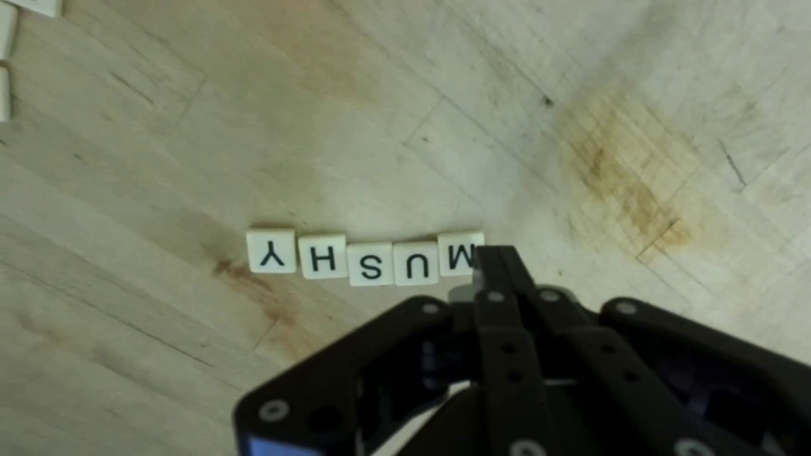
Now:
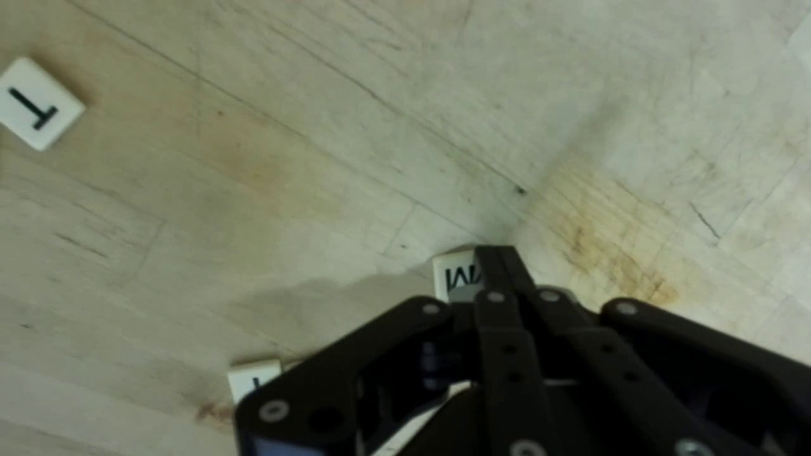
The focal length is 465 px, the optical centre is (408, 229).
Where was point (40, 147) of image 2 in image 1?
out of view
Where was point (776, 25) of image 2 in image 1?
out of view
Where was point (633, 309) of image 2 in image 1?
on the gripper
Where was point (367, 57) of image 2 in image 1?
out of view
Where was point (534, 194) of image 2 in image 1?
[560, 107]
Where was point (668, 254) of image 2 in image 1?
[688, 194]
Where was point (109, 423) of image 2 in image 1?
[140, 262]
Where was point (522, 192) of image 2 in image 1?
[549, 103]
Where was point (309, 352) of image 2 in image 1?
[323, 229]
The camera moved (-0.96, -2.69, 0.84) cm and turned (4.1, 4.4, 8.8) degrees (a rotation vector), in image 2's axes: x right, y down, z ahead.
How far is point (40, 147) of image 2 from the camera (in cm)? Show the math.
Same point in image 1: out of view, so can't triangulate
Estimated depth ≈ 13.4 cm
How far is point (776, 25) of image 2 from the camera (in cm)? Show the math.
Same point in image 1: out of view, so can't triangulate
Estimated depth ≈ 16.5 cm
